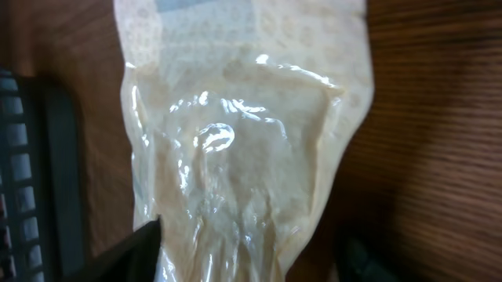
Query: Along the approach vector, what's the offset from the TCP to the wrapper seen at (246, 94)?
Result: approximately 1.1 cm
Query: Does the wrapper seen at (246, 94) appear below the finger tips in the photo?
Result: no
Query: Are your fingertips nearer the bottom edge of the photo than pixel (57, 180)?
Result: yes
